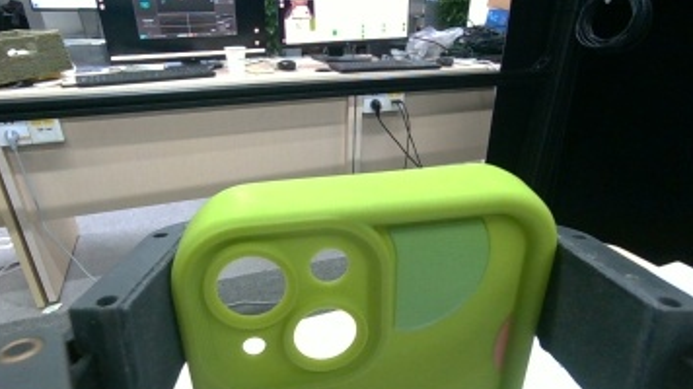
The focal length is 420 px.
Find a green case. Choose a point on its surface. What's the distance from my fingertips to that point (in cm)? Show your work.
Where the fingertips would meet: at (364, 245), depth ~ 11.4 cm
Green case: at (347, 298), depth ~ 7.7 cm
Forward = object depth - fingertip depth = 7.7 - 11.4 = -3.7 cm
Right of the fingertips ~ -0.6 cm
Down from the fingertips ~ 0.7 cm
Straight-line distance = sqrt(forward**2 + right**2 + down**2) = sqrt((-3.7)**2 + (-0.6)**2 + 0.7**2) = 3.8 cm
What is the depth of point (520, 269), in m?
0.081
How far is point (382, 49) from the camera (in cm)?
192.1
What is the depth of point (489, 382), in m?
0.089
